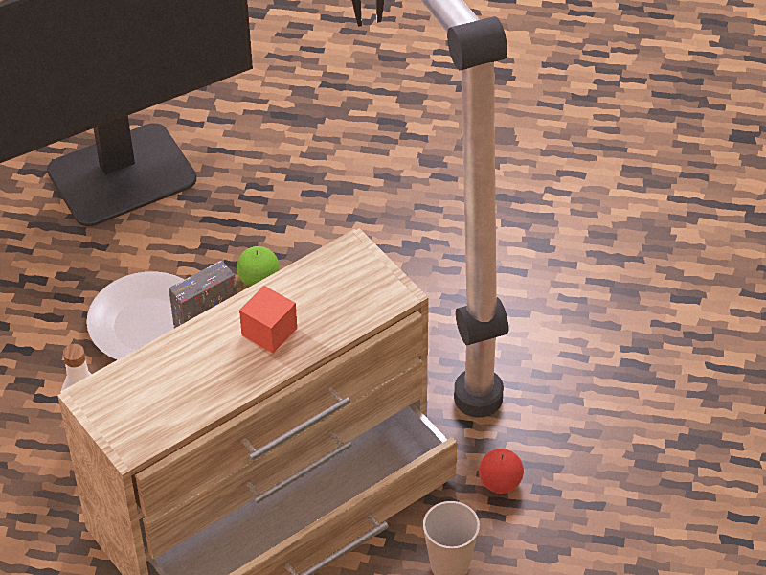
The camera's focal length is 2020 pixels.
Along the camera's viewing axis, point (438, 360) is 10.4 feet out.
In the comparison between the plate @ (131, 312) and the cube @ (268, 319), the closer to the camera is the cube.
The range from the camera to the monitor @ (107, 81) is 10.7 feet.
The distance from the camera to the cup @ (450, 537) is 9.6 feet.
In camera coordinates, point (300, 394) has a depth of 9.1 feet.
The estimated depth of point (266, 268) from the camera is 10.6 feet.
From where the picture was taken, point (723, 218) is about 11.0 feet away.
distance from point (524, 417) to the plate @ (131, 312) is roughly 2.1 feet
